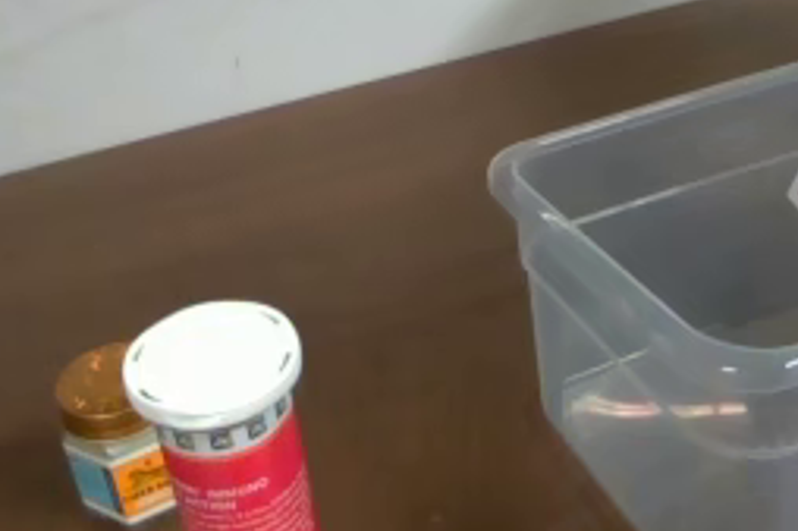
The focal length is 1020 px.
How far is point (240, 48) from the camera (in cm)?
63.0
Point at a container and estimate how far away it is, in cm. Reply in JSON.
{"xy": [755, 413], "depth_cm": 24.4}
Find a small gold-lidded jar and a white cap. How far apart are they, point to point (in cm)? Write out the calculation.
Small gold-lidded jar: at (111, 441), depth ≈ 33.1 cm
White cap: at (215, 359), depth ≈ 18.4 cm
Gap in the image plane ≈ 7.2 cm
Depth gap = 33.1 - 18.4 = 14.7 cm
Total distance = sqrt(gap in the image plane^2 + depth gap^2) = sqrt(7.2^2 + 14.7^2) = 16.4 cm
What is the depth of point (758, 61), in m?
0.606
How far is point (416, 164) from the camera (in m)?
0.554
